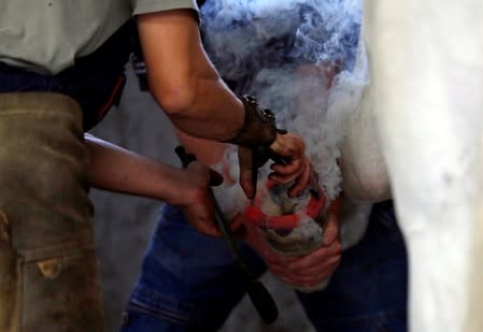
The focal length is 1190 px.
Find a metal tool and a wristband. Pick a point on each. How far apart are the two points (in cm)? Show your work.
Metal tool: at (226, 230), depth ~ 215.4 cm
Wristband: at (255, 126), depth ~ 202.8 cm
Difference across the image ~ 19.2 cm
Depth difference = 215.4 - 202.8 = 12.6 cm
Distance = sqrt(difference across the image**2 + depth difference**2) = sqrt(19.2**2 + 12.6**2) = 23.0 cm
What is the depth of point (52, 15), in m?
1.844
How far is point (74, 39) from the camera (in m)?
1.874
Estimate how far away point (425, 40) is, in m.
1.434
